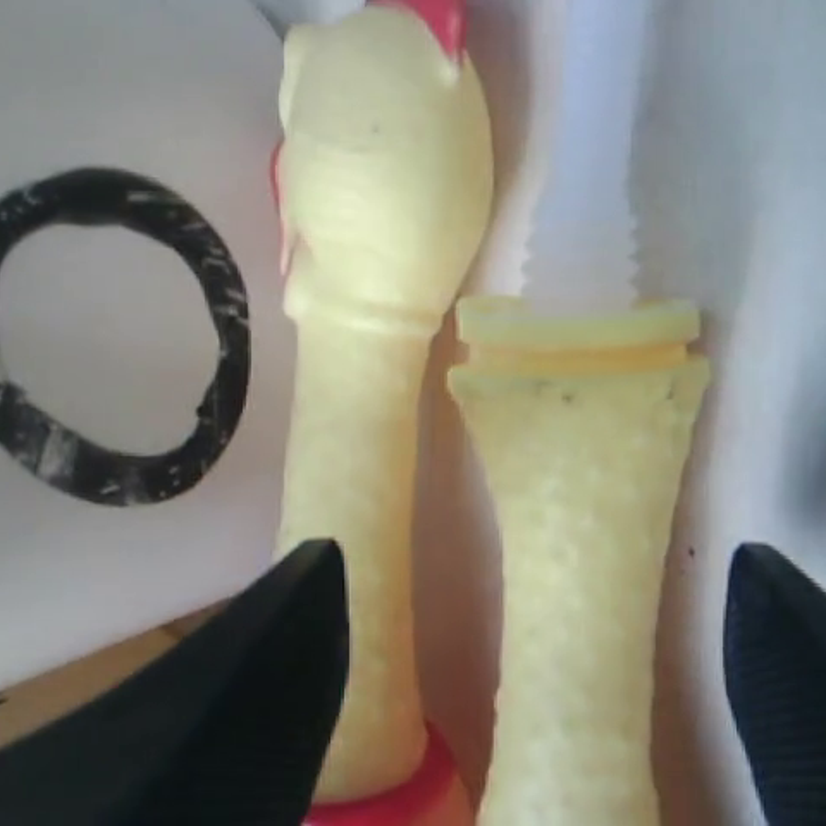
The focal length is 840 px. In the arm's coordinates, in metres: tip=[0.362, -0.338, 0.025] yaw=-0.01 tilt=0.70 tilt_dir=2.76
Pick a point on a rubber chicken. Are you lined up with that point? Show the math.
Rubber chicken: at (384, 159)
Where the gripper would land if lowered straight down: (572, 584)
Error right in the picture: about -0.042 m
Error up in the picture: about 0.065 m
Picture right, in the arm's axes = (cos(yaw), sin(yaw)) = (cos(-0.01), sin(-0.01)) = (1.000, -0.010)
Picture up, in the arm's axes = (-sin(yaw), cos(yaw)) = (0.010, 1.000)
Move = error right * picture right + error up * picture up = -0.042 * (1.000, -0.010) + 0.065 * (0.010, 1.000) = (-0.041, 0.065) m
Target = tip + move = (0.362, -0.338) + (-0.041, 0.065) = (0.321, -0.273) m
Length of the move = sqrt((-0.041)^2 + 0.065^2) = 0.077 m
Lined up (within 0.02 m)? 0.077 >= 0.02, so no
